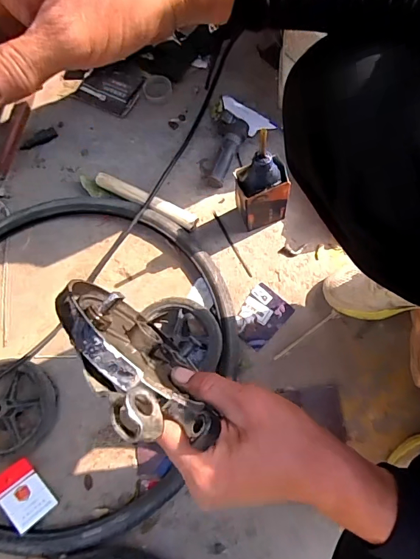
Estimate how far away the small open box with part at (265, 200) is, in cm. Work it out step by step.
Endpoints: (273, 156), (273, 224)
Actual span ≈ 11.7 cm
Apparent span = 224 - 156 = 68 px
Focal length ≈ 400 px
Depth = focal length × actual span / apparent span = 400 × 11.7 / 68 = 68.8 cm
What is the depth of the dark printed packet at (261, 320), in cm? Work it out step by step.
Endpoints: (277, 294), (241, 339)
Actual span ≈ 10.3 cm
Apparent span = √((277 - 241)² + (339 - 294)²) = 58 px
Depth = focal length × actual span / apparent span = 400 × 10.3 / 58 = 71.0 cm
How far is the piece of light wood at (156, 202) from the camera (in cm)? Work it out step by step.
Endpoints: (96, 176), (196, 224)
Actual span ≈ 21.2 cm
Apparent span = √((196 - 96)² + (224 - 176)²) = 111 px
Depth = focal length × actual span / apparent span = 400 × 21.2 / 111 = 76.4 cm
